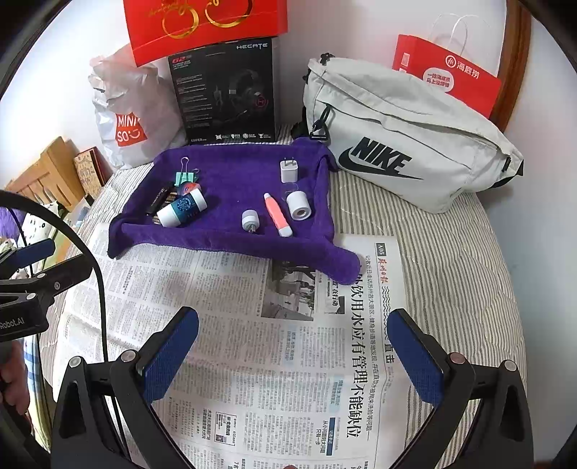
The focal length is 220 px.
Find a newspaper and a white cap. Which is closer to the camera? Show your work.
Newspaper: pixel (252, 343), depth ≈ 22.4 cm
White cap: pixel (299, 205), depth ≈ 29.6 cm
Compare the depths: 22.4 < 29.6
Answer: newspaper
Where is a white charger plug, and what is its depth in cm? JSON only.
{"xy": [289, 170], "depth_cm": 34.1}
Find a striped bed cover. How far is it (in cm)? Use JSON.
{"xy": [451, 260], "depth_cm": 28.1}
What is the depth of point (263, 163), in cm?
38.5
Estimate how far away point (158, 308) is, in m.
0.242
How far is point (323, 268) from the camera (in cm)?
26.6
